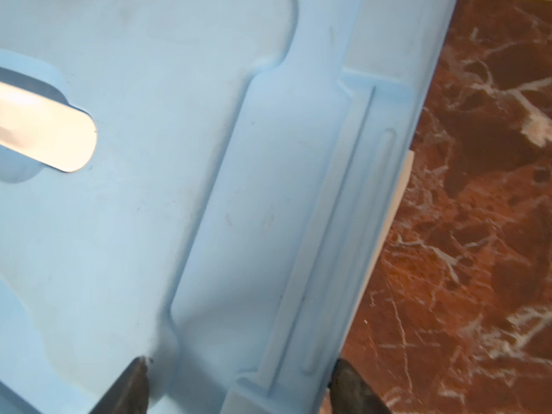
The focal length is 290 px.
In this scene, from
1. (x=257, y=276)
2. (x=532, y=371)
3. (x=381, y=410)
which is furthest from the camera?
(x=532, y=371)

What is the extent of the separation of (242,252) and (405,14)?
0.271 ft

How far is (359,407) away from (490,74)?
29.2cm

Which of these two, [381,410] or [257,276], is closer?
[381,410]

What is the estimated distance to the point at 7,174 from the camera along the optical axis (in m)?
0.115

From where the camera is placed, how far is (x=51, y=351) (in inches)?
4.08

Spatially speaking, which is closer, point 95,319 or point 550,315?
point 95,319

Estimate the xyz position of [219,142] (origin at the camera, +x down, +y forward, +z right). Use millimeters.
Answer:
(-21, 101, -21)

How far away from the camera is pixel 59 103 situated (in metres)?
0.113

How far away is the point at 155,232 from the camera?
102 millimetres

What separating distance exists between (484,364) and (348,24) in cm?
25.6

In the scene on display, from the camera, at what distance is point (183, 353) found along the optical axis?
9.7 centimetres

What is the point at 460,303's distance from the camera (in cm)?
25.2

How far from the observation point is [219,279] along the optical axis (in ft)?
0.320

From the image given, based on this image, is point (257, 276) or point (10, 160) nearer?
point (257, 276)

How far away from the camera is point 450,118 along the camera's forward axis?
272 millimetres

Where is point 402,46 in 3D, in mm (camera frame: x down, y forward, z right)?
(-43, 90, 35)

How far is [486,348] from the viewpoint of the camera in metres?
0.246

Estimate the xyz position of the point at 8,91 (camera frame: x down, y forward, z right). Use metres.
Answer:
(-0.050, 0.117, -0.122)

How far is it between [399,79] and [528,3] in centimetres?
28.4

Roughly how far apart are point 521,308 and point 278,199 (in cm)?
24.5

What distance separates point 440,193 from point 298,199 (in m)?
0.211

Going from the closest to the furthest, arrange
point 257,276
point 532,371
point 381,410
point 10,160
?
point 381,410 < point 257,276 < point 10,160 < point 532,371
